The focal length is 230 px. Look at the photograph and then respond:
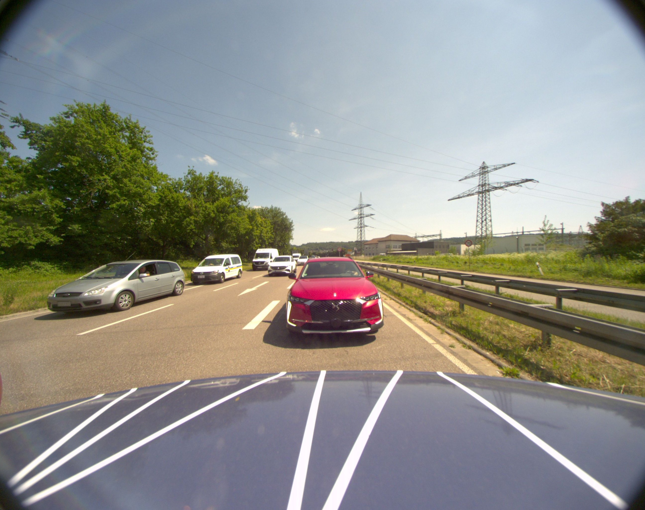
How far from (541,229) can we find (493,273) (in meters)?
12.6

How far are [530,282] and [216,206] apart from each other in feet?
85.2

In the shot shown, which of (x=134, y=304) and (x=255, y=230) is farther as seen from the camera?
(x=255, y=230)

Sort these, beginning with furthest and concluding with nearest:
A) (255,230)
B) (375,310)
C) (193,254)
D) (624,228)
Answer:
(193,254) → (255,230) → (624,228) → (375,310)

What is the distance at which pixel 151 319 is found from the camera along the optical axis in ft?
21.4

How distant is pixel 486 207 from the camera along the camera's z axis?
53.3m

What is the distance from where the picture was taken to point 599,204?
22633 millimetres

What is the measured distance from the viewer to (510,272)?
1984cm

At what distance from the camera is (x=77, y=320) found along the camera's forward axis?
662 cm

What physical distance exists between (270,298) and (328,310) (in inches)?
232

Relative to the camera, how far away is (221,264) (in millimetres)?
15109

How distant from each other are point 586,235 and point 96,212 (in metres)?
46.6

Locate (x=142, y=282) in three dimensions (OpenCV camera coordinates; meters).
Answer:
(-6.24, 0.84, 7.81)

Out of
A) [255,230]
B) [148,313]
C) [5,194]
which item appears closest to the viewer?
[148,313]

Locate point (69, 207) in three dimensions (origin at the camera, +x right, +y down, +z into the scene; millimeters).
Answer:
(-20627, -4092, 18393)

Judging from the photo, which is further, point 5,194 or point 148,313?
point 5,194

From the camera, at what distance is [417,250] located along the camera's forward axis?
7970cm

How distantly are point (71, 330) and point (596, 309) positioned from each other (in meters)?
12.4

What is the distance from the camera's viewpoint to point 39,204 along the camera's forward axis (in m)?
14.9

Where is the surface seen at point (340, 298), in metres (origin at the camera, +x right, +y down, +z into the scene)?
(0.29, 0.72, 4.02)

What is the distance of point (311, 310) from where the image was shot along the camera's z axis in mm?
3742

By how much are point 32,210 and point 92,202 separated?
455 cm
